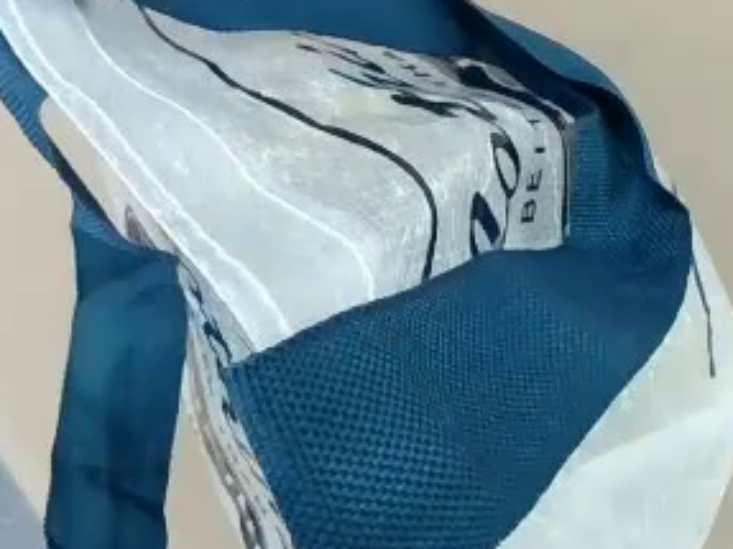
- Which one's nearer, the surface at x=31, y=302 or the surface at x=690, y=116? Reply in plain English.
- The surface at x=690, y=116 is nearer.
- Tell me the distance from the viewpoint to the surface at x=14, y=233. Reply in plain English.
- That's 46.4 cm.
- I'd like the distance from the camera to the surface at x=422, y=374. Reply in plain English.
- Estimated at 12.9 cm.
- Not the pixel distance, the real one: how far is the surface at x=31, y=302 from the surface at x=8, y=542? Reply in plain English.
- Estimated: 112.5 cm.
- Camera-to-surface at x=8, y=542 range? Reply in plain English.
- Roughly 142.1 cm.
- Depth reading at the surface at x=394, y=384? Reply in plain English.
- It's about 12.6 cm away.
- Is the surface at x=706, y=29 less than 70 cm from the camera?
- Yes.
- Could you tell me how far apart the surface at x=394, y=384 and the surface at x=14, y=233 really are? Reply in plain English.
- My estimate is 39.0 cm.
